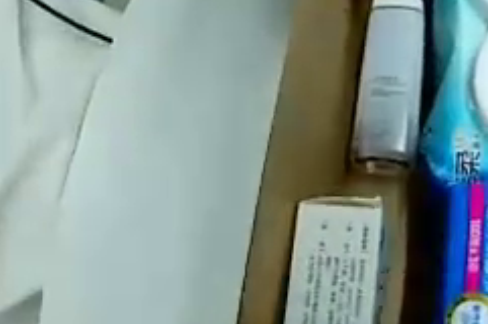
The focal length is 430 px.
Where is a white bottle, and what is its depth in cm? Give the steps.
Location: (387, 116)
Edge pixels: (363, 67), (422, 71)
Size in the image = √((422 - 363)² + (71 - 67)²) = 59 px
Physical size ≈ 2.7 cm
Distance from the camera = focal length · physical size / size in the image = 430 · 2.7 / 59 = 19.7 cm
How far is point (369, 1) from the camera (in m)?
0.211
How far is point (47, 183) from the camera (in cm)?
26.0
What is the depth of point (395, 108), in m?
0.182
